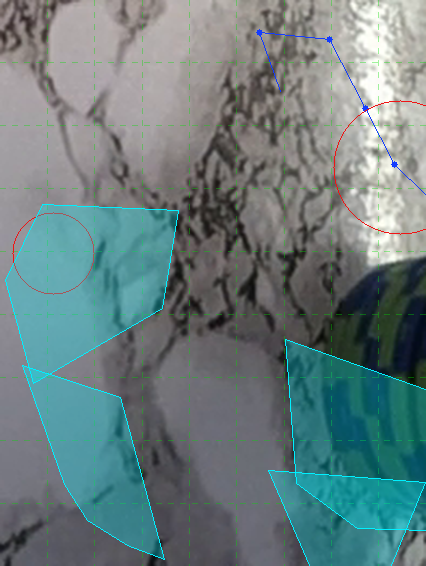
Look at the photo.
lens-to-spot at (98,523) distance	9.0 cm
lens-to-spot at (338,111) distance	11.5 cm
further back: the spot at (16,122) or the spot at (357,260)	the spot at (357,260)
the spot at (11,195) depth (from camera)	9.0 cm
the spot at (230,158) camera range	10.5 cm
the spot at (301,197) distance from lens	10.9 cm
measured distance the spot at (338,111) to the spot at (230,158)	2.2 cm
